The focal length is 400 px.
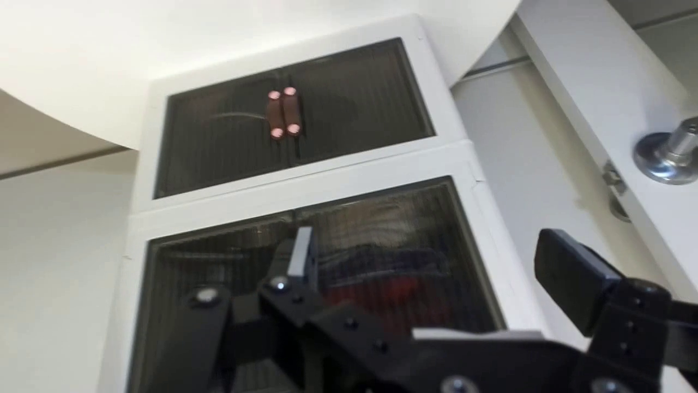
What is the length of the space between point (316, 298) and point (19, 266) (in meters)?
1.033

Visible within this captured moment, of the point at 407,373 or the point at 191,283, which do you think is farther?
the point at 191,283

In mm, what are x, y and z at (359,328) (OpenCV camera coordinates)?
(2, 30, 92)

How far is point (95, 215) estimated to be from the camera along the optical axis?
35.19 inches

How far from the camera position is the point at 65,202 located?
3.048 ft

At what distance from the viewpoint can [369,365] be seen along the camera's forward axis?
8.1 centimetres

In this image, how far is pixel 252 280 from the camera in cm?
46.4

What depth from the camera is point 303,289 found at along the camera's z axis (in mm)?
115

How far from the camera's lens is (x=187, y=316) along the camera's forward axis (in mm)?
102

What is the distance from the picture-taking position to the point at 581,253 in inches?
5.26

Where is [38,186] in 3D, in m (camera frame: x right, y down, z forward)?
(-0.757, -0.029, 0.972)

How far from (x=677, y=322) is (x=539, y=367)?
56 millimetres

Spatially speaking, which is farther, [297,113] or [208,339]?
[297,113]

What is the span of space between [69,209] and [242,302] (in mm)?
1006

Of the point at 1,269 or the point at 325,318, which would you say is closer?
the point at 325,318

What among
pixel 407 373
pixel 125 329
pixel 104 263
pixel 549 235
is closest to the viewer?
pixel 407 373

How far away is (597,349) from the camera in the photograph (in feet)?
0.278

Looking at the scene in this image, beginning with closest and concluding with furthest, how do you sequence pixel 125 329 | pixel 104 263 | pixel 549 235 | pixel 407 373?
1. pixel 407 373
2. pixel 549 235
3. pixel 125 329
4. pixel 104 263

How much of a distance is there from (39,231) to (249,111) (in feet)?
2.101

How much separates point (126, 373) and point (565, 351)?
46.1 centimetres

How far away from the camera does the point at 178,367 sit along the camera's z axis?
0.283ft

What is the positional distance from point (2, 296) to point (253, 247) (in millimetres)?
707

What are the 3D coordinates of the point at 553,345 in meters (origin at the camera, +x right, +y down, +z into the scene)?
(0.048, 0.035, 0.096)
